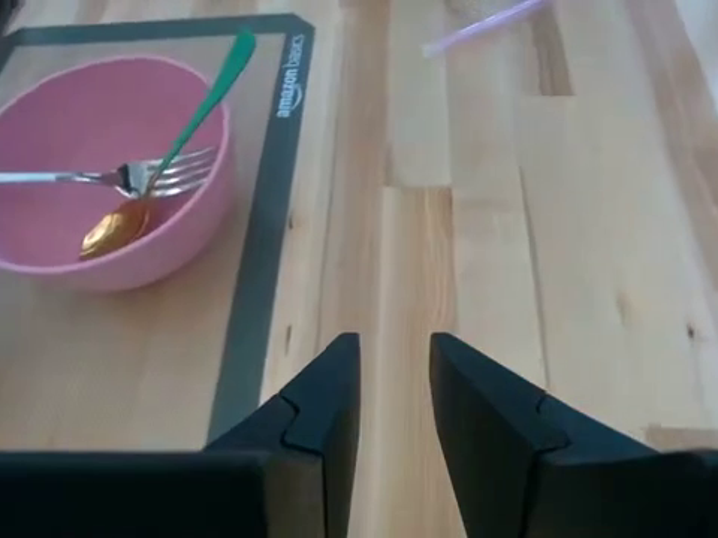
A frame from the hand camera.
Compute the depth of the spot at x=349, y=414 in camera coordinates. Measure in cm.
7.8 centimetres
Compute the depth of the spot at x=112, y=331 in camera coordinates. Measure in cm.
28.8 centimetres
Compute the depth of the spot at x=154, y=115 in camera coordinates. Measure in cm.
31.0 centimetres
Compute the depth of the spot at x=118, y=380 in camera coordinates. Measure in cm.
27.3 centimetres
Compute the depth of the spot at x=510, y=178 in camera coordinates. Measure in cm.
31.7 centimetres
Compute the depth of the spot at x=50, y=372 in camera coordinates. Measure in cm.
27.8 centimetres
